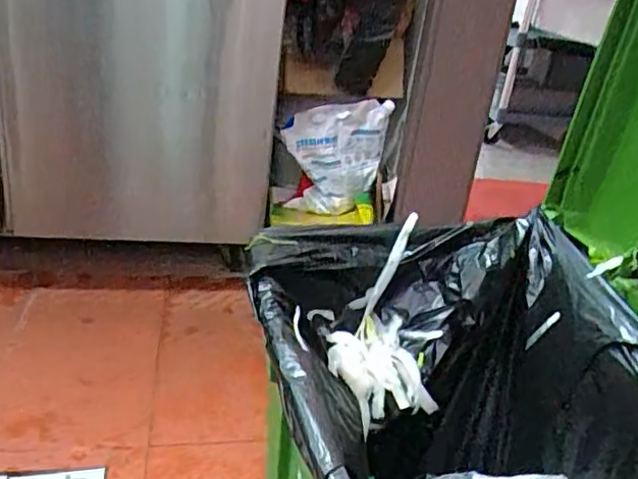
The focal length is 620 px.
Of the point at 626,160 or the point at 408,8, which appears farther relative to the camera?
the point at 408,8

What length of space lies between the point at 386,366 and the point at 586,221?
0.878 ft

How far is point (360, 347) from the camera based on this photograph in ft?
2.03

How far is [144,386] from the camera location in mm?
1225

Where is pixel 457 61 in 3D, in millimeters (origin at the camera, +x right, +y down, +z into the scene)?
(315, -406, 1424)

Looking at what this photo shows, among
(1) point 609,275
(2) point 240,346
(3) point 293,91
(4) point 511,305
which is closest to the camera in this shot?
(1) point 609,275

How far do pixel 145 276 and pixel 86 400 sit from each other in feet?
1.75

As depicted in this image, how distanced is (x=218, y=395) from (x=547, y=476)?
2.466 feet

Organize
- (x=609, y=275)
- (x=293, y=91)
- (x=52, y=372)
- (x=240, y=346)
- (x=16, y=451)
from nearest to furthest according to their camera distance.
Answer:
(x=609, y=275) → (x=16, y=451) → (x=52, y=372) → (x=240, y=346) → (x=293, y=91)

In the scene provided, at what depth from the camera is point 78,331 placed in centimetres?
137.2

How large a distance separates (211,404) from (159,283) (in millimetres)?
599

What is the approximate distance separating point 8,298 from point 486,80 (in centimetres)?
126.2

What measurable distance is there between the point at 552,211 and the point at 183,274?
117.6 centimetres

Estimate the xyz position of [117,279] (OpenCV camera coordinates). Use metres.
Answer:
(-0.539, 0.108, 1.670)

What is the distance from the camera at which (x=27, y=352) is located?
1.30 m

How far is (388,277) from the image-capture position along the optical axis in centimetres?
64.6

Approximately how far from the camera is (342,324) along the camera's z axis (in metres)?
0.62

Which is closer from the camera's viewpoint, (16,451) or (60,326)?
(16,451)

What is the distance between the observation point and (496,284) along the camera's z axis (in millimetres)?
651

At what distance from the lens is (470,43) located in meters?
1.39

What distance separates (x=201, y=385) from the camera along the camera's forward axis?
1.25 m

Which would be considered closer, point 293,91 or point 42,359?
point 42,359

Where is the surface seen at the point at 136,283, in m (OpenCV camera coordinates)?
(-0.494, 0.120, 1.683)
